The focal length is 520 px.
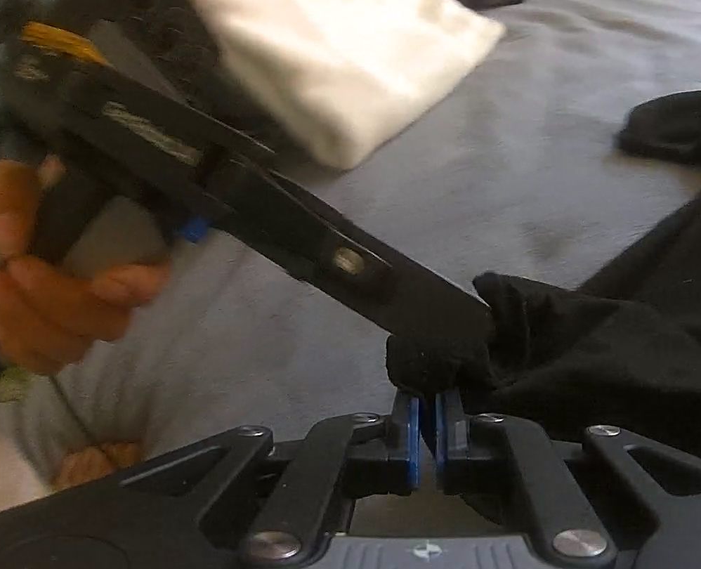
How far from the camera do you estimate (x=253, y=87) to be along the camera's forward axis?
0.401m

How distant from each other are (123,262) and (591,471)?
15.9 centimetres

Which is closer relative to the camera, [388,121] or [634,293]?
[634,293]

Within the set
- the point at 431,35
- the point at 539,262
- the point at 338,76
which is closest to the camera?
the point at 539,262

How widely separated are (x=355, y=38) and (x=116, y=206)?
33.5 centimetres

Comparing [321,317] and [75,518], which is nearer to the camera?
[75,518]

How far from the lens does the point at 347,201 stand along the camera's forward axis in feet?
1.223

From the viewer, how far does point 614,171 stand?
0.985ft

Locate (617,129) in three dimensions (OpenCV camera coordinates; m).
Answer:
(0.190, -0.113, 0.333)

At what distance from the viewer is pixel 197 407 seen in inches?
11.10

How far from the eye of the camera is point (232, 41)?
0.382 m

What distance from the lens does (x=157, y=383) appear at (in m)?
0.308

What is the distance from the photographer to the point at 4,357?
0.615 feet

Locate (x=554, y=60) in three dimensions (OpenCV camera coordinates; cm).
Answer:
(19.2, -21.8, 44.6)

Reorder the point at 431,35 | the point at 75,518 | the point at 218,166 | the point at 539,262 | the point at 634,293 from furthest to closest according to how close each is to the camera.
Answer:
the point at 431,35 > the point at 539,262 > the point at 634,293 > the point at 218,166 > the point at 75,518

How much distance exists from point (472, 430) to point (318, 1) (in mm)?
436

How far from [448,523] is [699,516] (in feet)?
0.495

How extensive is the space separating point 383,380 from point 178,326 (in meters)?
0.158

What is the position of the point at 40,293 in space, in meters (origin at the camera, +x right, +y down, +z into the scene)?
(-0.114, 0.004, 0.167)

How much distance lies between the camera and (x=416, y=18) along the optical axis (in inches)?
19.15

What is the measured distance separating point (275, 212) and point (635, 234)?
221mm

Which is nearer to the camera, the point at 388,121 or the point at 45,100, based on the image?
the point at 45,100

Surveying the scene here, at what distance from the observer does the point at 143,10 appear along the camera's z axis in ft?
0.530
